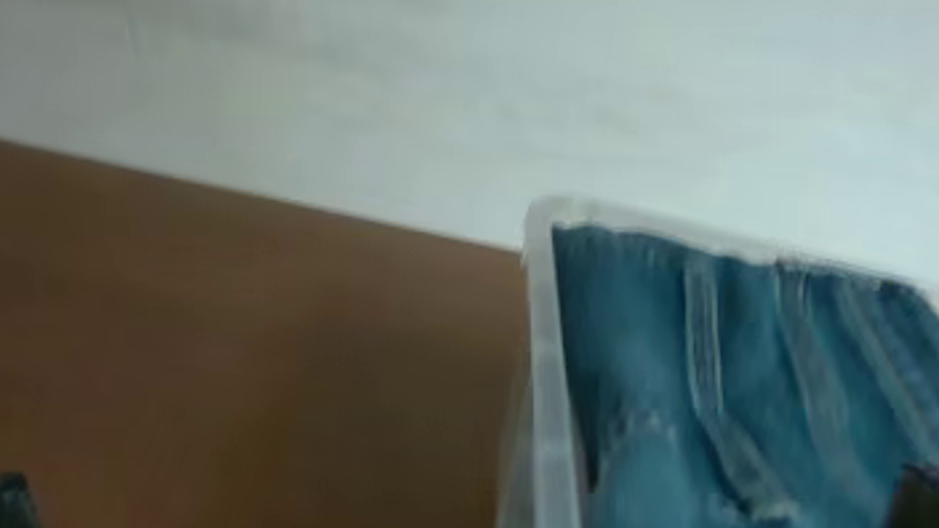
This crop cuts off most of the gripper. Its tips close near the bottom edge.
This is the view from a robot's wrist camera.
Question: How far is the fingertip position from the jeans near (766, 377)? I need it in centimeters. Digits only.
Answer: 27.1

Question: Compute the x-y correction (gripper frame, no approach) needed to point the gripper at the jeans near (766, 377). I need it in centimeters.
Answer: right 11.6, then down 13.6

